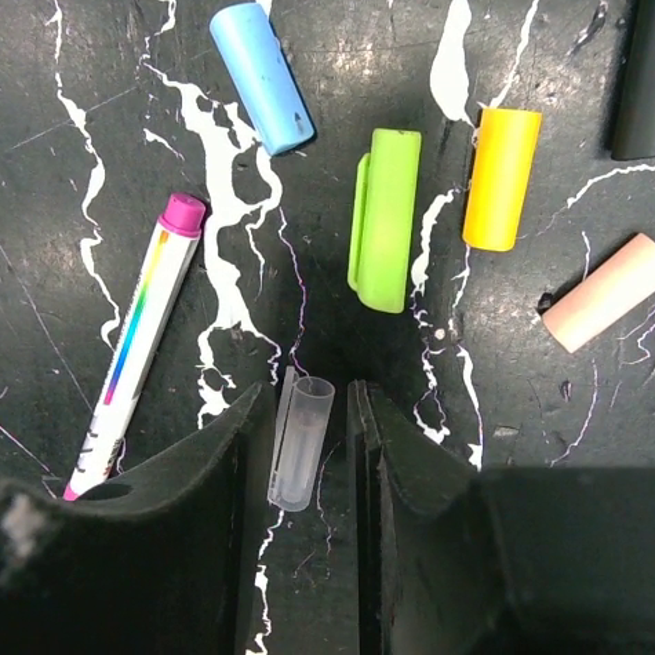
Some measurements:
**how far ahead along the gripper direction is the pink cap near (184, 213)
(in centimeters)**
2.3 centimeters

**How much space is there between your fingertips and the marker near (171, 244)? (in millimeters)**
53 millimeters

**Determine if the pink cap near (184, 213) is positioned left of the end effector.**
yes

